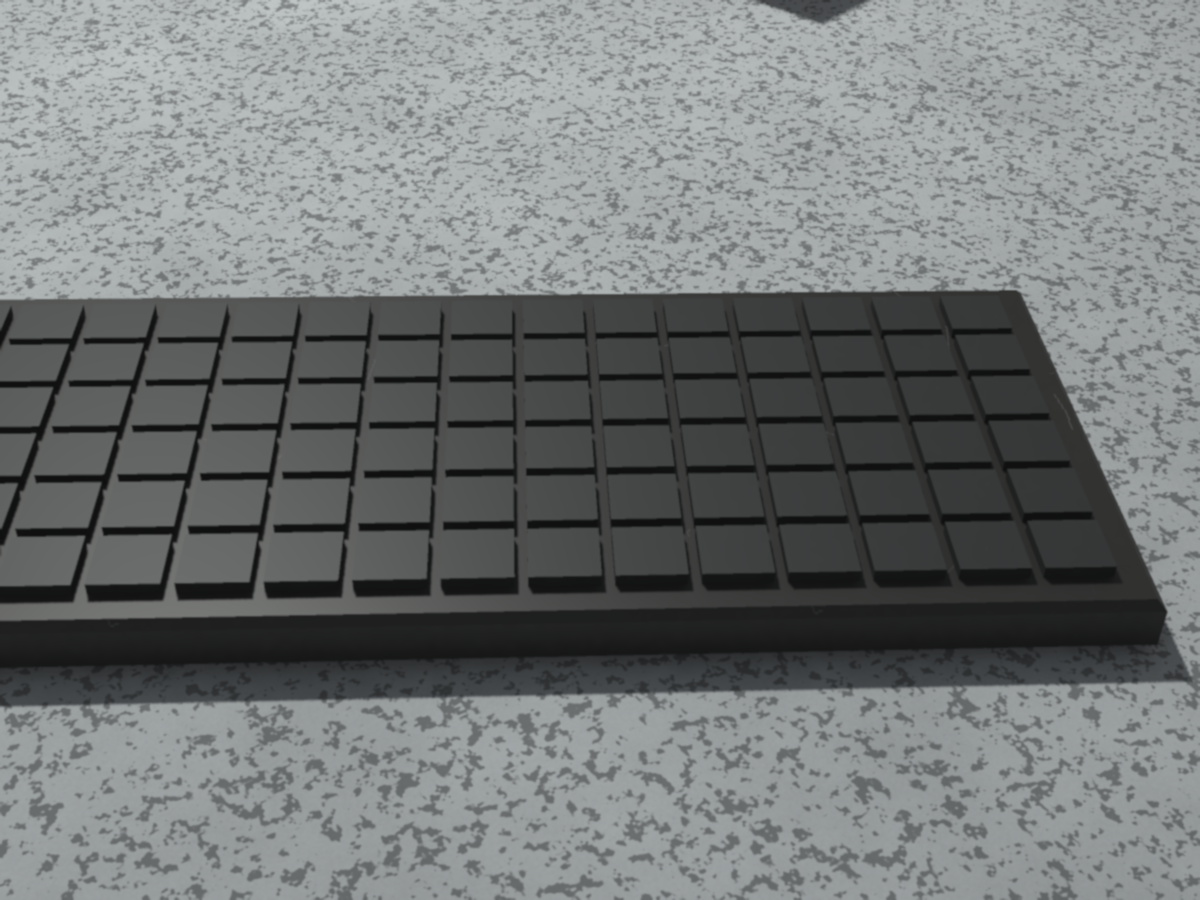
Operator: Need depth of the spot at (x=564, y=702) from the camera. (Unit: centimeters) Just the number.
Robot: 35.3
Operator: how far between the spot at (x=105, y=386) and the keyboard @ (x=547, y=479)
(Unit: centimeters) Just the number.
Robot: 11.8
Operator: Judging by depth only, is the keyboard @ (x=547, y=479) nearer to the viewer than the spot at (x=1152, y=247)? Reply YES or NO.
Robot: YES
